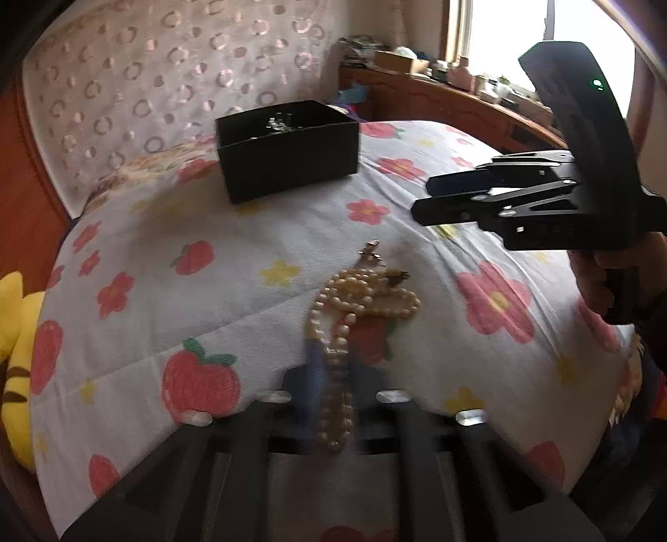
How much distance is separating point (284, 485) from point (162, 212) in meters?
0.257

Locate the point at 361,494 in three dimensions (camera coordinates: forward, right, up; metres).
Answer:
(0.085, 0.012, -0.094)

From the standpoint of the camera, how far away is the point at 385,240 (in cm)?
18.2

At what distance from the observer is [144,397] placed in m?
0.107

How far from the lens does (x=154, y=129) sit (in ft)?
4.087

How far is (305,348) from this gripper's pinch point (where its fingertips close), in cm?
1.4

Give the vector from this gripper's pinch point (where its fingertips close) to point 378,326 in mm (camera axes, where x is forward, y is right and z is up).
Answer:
(9, 25, 11)

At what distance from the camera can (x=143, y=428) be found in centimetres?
9.5

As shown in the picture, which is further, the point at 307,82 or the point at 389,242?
the point at 307,82

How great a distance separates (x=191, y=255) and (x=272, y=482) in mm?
161

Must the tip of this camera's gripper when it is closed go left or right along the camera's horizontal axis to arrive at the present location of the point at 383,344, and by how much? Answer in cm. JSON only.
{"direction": "right", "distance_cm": 2.7}

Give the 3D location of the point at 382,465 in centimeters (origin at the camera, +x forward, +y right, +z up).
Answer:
(9.4, 2.2, -8.3)

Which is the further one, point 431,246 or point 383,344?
point 431,246

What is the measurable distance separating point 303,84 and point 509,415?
2255 mm

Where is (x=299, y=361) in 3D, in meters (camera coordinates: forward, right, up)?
(0.127, -0.017, -0.040)

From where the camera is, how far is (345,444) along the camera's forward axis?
0.101 meters

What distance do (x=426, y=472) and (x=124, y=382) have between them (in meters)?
0.164

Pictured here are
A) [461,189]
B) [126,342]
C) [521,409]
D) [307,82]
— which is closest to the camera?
[521,409]

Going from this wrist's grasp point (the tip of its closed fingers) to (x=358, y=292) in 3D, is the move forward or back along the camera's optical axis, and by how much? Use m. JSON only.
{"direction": "forward", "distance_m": 0.019}

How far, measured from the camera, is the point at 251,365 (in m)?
0.125

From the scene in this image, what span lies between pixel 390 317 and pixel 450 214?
0.072 m

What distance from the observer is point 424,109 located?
4.110 ft

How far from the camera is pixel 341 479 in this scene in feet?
0.297

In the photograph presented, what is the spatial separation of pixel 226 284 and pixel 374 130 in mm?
322

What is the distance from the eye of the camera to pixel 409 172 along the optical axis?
0.251 meters

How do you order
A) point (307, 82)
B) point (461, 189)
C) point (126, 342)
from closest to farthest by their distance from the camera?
point (126, 342)
point (461, 189)
point (307, 82)

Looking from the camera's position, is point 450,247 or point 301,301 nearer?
point 301,301
